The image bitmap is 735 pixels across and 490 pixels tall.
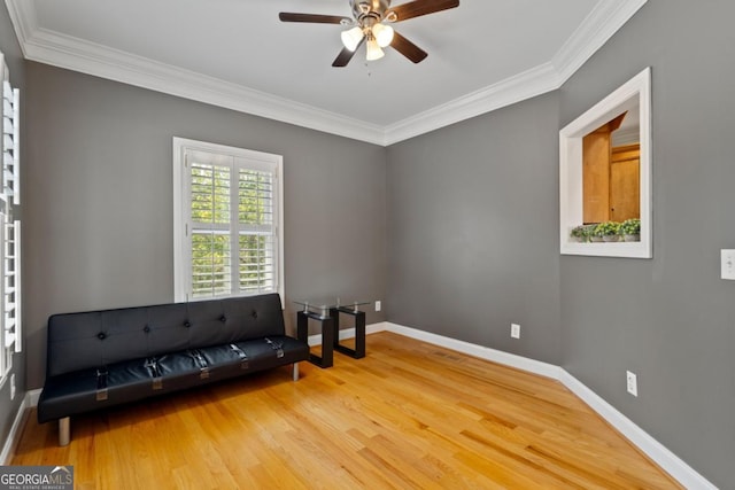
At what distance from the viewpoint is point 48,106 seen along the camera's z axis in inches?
101

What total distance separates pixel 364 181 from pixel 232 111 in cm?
176

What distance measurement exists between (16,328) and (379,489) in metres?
2.12

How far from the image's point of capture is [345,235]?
14.2 ft

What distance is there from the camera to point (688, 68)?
1.73 metres

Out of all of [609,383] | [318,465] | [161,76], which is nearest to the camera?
[318,465]

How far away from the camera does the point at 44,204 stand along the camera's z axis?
8.36 feet

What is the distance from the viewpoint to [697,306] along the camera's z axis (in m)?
1.68

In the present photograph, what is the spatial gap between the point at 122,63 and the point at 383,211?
10.1ft

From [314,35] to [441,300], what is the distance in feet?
9.55

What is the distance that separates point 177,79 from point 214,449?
295 cm

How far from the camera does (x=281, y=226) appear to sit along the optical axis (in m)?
3.73

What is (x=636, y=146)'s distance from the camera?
4.09 m

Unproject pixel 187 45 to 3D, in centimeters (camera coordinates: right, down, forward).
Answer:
(-138, -153, 266)

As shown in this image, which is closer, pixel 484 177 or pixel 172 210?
pixel 172 210

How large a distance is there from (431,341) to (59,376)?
3.35 metres

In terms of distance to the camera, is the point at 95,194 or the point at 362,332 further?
the point at 362,332

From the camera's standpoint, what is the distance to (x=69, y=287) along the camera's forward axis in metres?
2.63

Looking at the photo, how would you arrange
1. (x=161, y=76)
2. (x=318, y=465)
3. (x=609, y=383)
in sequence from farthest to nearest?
(x=161, y=76) > (x=609, y=383) > (x=318, y=465)

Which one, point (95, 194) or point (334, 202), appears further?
point (334, 202)

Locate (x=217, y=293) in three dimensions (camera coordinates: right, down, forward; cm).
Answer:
(-142, 46, 329)

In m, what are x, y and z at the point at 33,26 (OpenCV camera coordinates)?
(-2.29, -1.50, 2.39)

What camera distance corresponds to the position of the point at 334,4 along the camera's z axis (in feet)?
7.31
